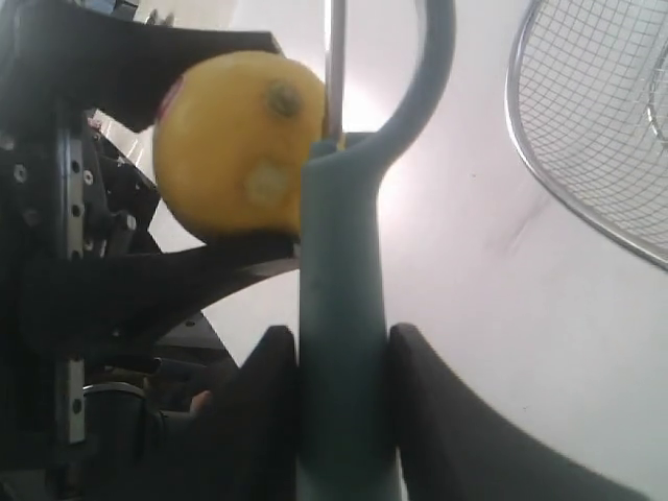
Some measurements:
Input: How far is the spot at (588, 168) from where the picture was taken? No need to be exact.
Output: Approx. 0.30 meters
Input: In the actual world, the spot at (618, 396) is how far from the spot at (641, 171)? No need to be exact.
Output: Approx. 0.12 meters
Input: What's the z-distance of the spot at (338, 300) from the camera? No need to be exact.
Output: Approx. 0.10 meters
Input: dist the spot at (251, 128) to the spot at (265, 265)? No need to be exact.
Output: Approx. 0.04 meters
